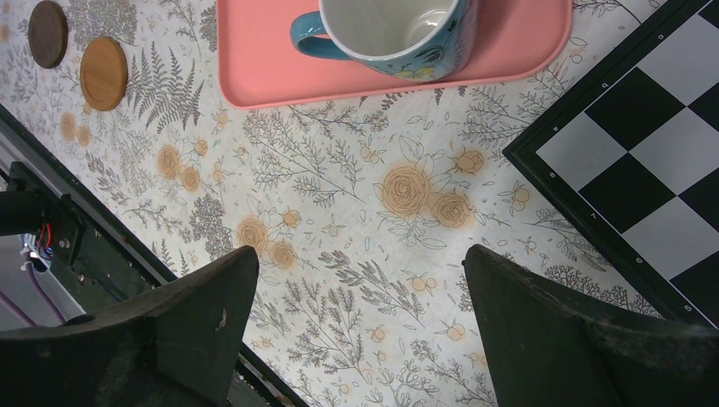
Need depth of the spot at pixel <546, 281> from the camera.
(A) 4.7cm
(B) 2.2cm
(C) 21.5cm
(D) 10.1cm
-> (D) 10.1cm
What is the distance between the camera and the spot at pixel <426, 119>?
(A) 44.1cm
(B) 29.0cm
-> (B) 29.0cm
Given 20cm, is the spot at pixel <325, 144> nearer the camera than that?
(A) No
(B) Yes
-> (A) No
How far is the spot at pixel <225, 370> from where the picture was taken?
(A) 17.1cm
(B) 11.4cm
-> (B) 11.4cm
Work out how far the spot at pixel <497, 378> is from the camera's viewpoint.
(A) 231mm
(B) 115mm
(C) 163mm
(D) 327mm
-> (B) 115mm
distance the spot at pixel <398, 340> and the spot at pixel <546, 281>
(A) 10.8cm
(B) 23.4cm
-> (B) 23.4cm
